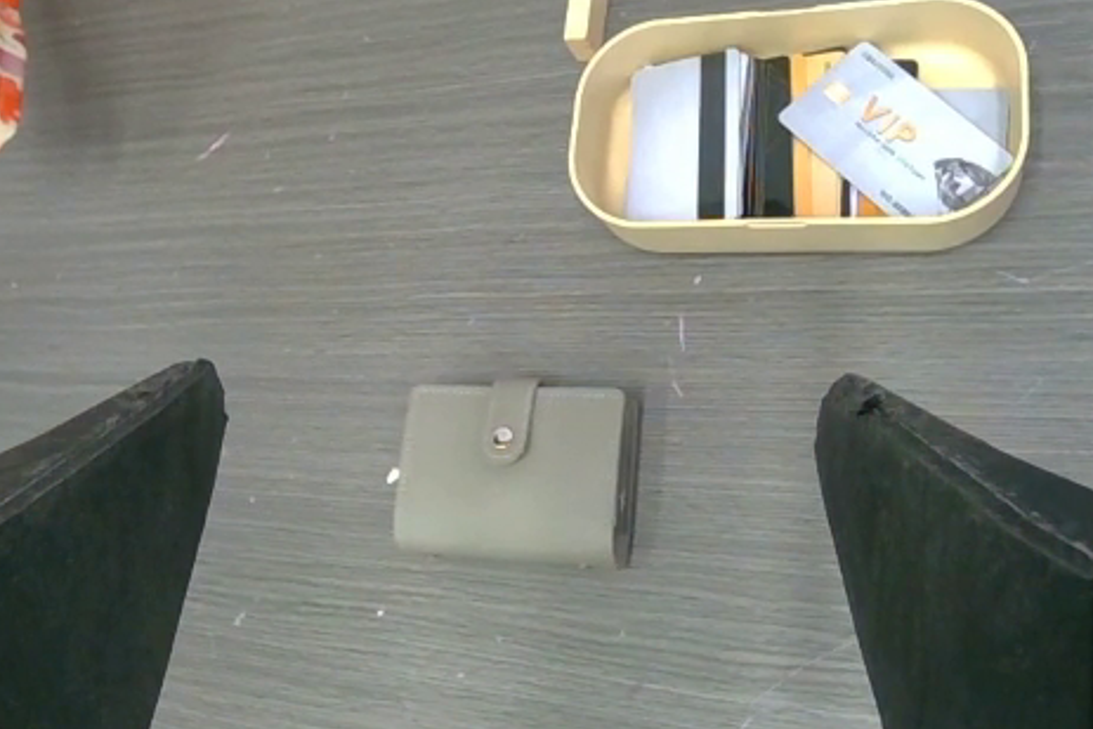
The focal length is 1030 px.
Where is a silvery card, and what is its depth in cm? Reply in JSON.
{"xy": [891, 135], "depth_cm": 43.5}
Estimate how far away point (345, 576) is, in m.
0.48
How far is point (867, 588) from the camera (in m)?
0.13
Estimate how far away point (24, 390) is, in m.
0.60
